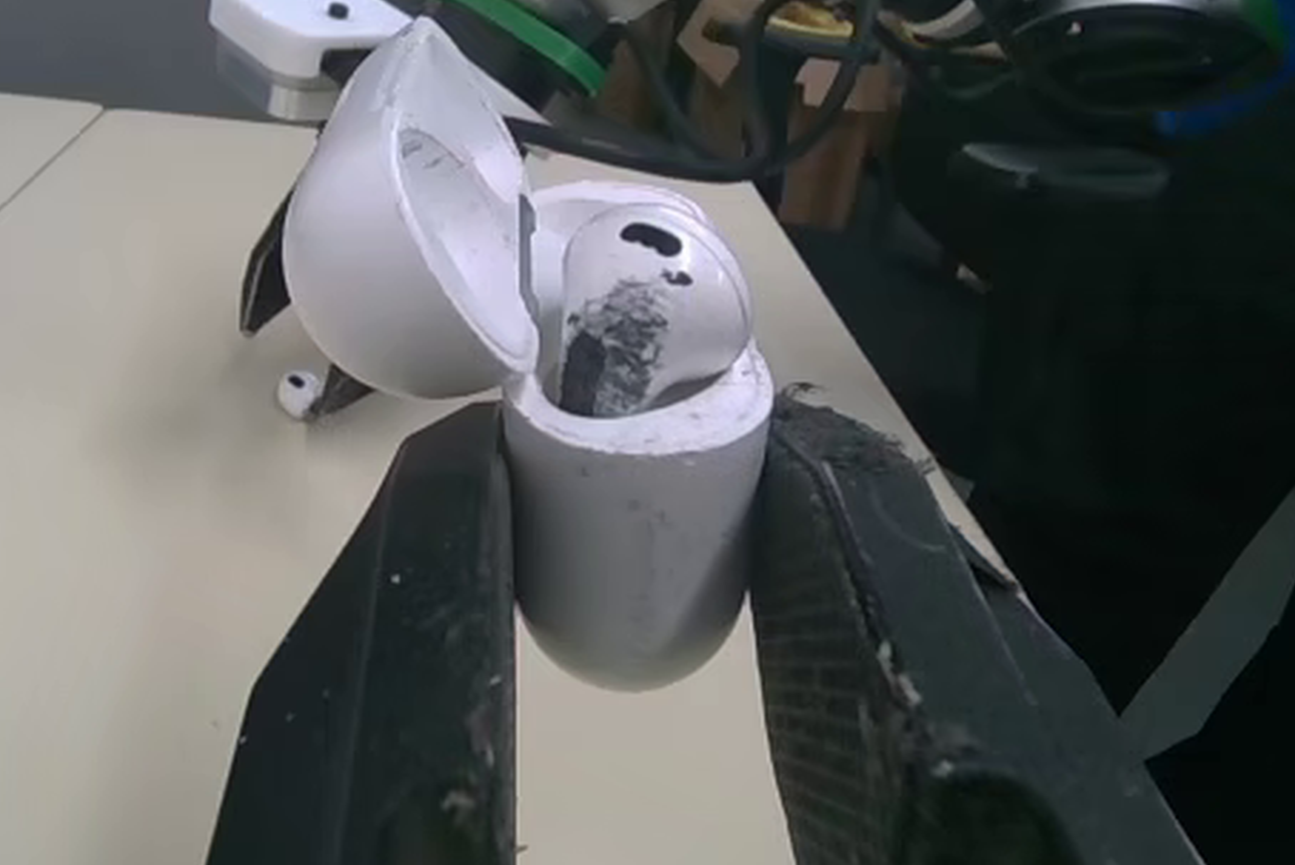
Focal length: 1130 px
width of the earbud at 654,284, in mm? Reply in plain English. To grasp the earbud at 654,284, the gripper must open about 14 millimetres.
Tell me how far into the scene the earbud at 654,284 sits, measured from the camera. Measure in mm. Reply in plain English. The distance between the camera and the earbud at 654,284 comes out to 84 millimetres.
